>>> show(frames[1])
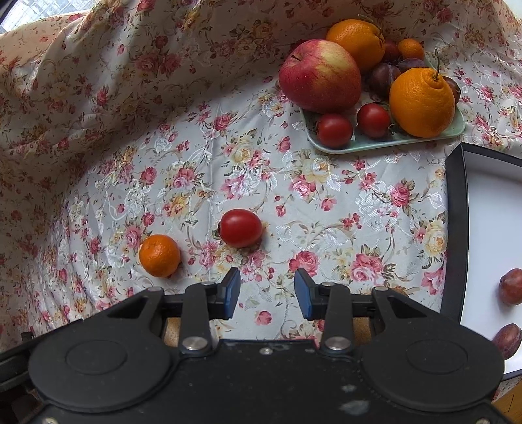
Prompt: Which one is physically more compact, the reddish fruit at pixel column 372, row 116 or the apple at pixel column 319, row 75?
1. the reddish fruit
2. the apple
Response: 1

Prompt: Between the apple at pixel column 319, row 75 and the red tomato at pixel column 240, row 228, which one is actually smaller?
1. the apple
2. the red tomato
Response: 2

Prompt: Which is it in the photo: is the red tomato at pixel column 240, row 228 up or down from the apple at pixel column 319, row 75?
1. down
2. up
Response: 1

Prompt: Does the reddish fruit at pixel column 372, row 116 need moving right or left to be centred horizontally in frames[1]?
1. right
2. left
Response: 2

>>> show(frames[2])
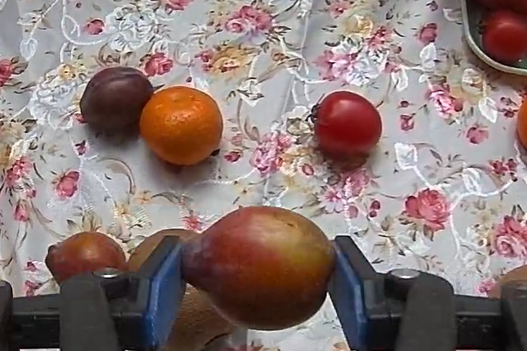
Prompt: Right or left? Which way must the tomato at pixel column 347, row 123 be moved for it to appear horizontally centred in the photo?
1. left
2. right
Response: 1

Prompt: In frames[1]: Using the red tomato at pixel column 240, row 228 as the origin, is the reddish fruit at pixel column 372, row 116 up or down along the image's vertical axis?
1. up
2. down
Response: 1

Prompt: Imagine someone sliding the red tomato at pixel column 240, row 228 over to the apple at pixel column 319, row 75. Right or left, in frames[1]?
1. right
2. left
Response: 1

